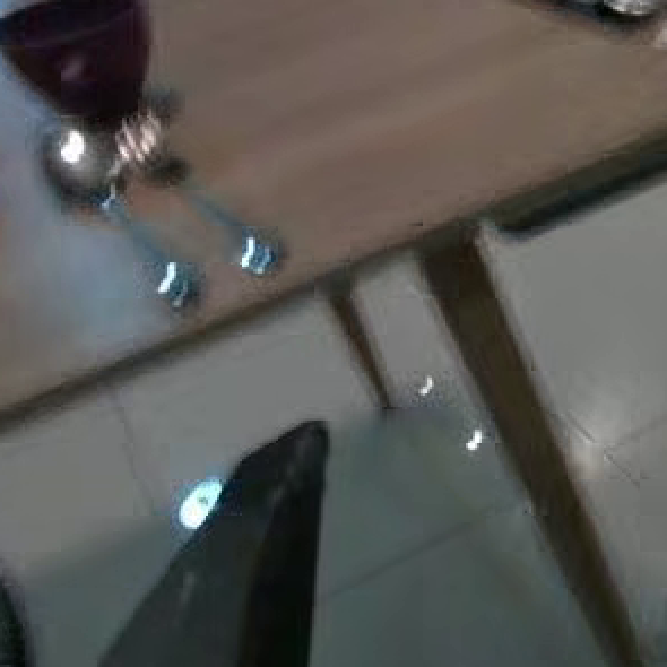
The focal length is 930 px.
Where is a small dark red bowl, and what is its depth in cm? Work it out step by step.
Position in the image: (78, 46)
Edges: (3, 57), (148, 57)
Size in the image = 148 − 3 = 145 px
Physical size ≈ 7.3 cm
Distance from the camera = focal length × physical size ÷ size in the image = 930 × 7.3 ÷ 145 = 46.8 cm
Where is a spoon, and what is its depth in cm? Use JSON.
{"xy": [78, 159], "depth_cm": 47.3}
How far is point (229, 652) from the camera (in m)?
0.07
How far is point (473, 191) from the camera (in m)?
0.42
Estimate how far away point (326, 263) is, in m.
0.39
